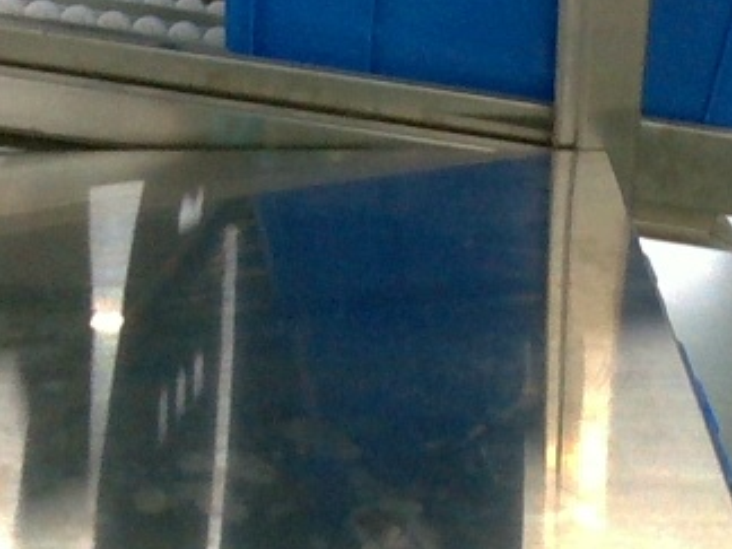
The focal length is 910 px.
depth at the spot at pixel (581, 30)	67.6 cm
direct distance the spot at pixel (107, 159)–the spot at pixel (581, 30)	37.8 cm
the spot at pixel (166, 39) depth from viewpoint	96.9 cm
camera-to-spot at pixel (477, 536) distance	29.8 cm
lens-to-spot at pixel (107, 159) distance	74.8 cm
